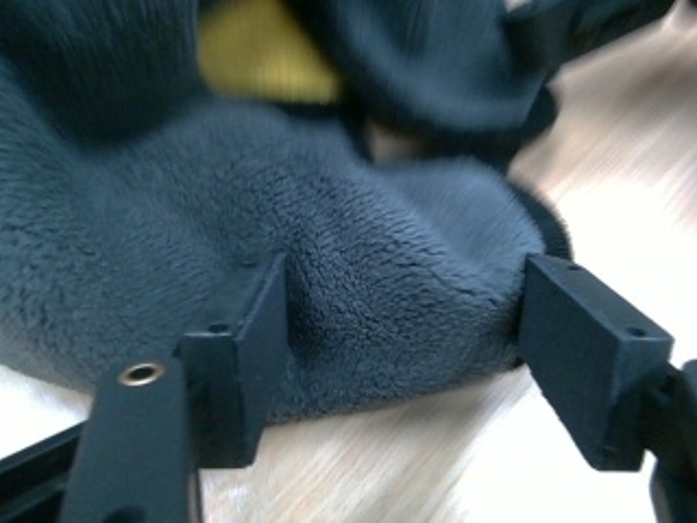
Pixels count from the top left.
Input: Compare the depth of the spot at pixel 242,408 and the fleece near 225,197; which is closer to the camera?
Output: Looks like the spot at pixel 242,408.
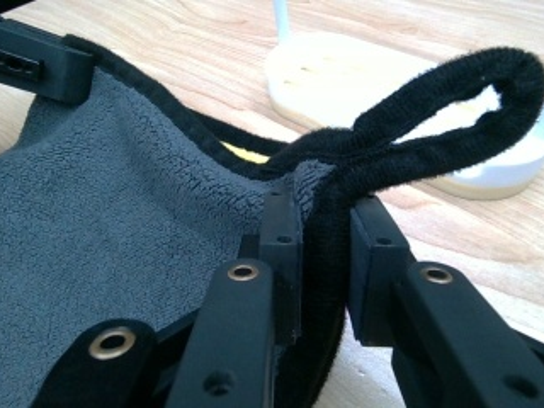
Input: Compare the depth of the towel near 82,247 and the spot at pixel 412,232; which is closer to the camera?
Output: Looks like the towel near 82,247.
